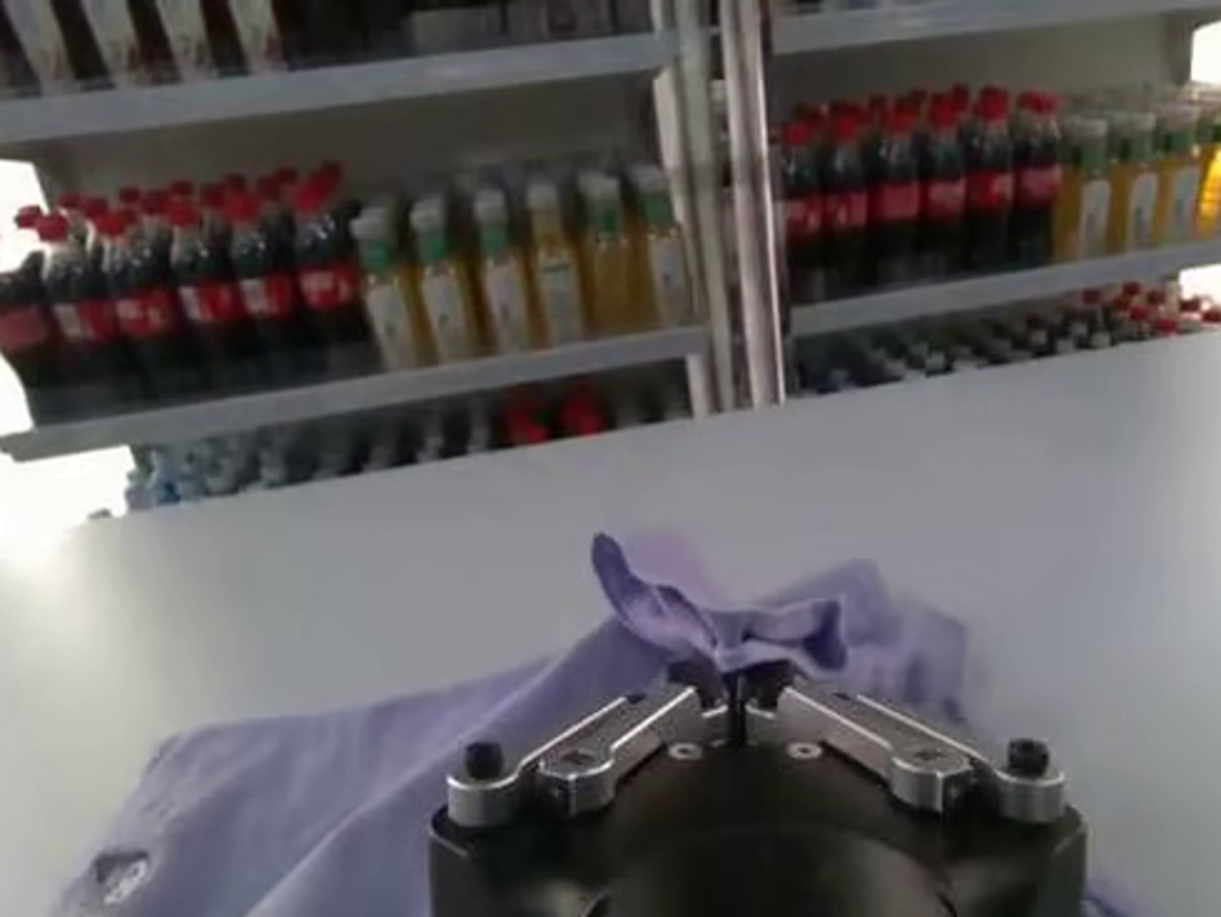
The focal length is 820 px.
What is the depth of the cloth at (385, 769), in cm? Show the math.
True size ≈ 32.2 cm
Endpoints: (76, 880), (888, 591)
Size in the image = √((888 − 76)² + (880 − 591)²) = 862 px
Distance from the camera = focal length × true size ÷ size in the image = 820 × 32.2 ÷ 862 = 30.6 cm
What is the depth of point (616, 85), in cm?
131.1
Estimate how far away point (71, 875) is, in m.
0.28
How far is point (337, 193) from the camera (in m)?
1.07
